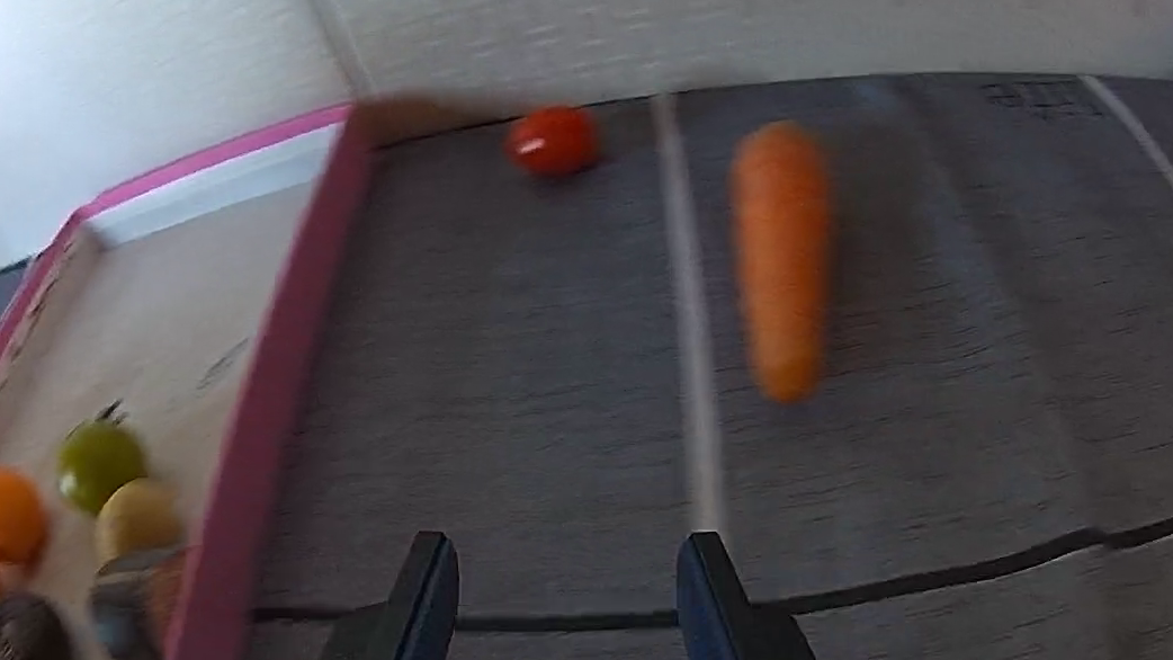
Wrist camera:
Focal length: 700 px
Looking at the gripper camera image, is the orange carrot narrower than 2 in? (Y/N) Y
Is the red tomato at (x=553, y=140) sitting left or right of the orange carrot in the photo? Left
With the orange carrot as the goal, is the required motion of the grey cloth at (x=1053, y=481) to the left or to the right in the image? Left
